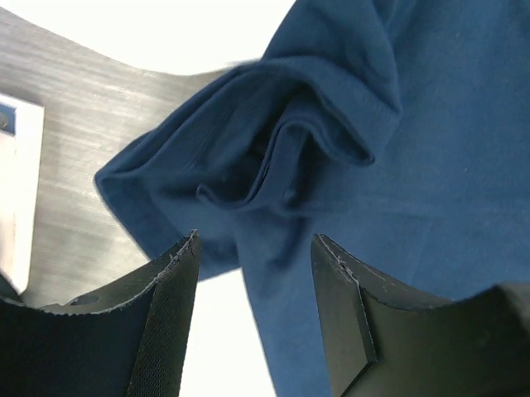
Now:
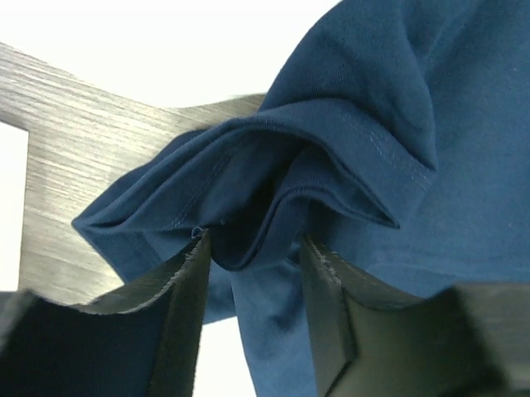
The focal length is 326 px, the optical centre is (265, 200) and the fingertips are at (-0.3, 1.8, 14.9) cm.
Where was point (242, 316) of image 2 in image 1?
[245, 261]
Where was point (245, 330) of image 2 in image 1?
[248, 273]
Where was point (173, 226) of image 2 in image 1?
[186, 170]
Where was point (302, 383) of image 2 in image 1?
[301, 320]
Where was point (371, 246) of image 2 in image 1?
[353, 190]
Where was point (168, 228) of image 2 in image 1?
[181, 173]
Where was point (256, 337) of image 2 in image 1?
[258, 279]
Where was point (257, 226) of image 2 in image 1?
[258, 165]
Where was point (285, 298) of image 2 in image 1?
[282, 242]
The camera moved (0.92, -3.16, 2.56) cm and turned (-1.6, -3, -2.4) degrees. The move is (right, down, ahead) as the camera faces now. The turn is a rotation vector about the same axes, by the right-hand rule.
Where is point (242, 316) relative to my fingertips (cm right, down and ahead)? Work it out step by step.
Same point in image 1: (245, 261)
Lens distortion: small
Without the rotation = (245, 261) rotated by (1.6, 3, 2.4) degrees = (260, 251)
Parallax in y = 251 - 316 = -65 px
Pixels from centre = 251 - 200 = 51 px
Depth = (focal length * move down - pixels from centre * move ahead) / parallax = (326 * (-3.16) - 51 * 2.56) / (-65) = (-1030.16 - 130.56) / (-65) = -1160.72 / (-65) = 17.9 cm
Right of the camera = (x - centre x) * depth / focal length = (242 - 265) * 17.9 / 326 = -1.3 cm
Down from the camera = (y - centre y) * depth / focal length = (316 - 200) * 17.9 / 326 = 6.4 cm
Offset = (right, down, depth) - fingertips = (-1.3, 6.4, 17.9) - (-0.3, 1.8, 14.9) = (-1.0, 4.6, 3.0) cm
Between the fingers? no
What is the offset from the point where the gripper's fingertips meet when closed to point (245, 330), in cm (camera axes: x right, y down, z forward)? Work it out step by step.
Same point in image 1: (248, 273)
Lens distortion: small
Without the rotation = (248, 273) rotated by (1.6, 3, 2.4) degrees = (262, 263)
Parallax in y = 263 - 330 = -67 px
Pixels from centre = 263 - 200 = 63 px
Depth = (focal length * move down - pixels from centre * move ahead) / parallax = (326 * (-3.16) - 63 * 2.56) / (-67) = (-1030.16 - 161.28) / (-67) = -1191.44 / (-67) = 17.8 cm
Right of the camera = (x - centre x) * depth / focal length = (245 - 265) * 17.8 / 326 = -1.1 cm
Down from the camera = (y - centre y) * depth / focal length = (330 - 200) * 17.8 / 326 = 7.1 cm
Offset = (right, down, depth) - fingertips = (-1.1, 7.1, 17.8) - (-0.3, 1.8, 14.9) = (-0.8, 5.3, 2.9) cm
Between the fingers? no
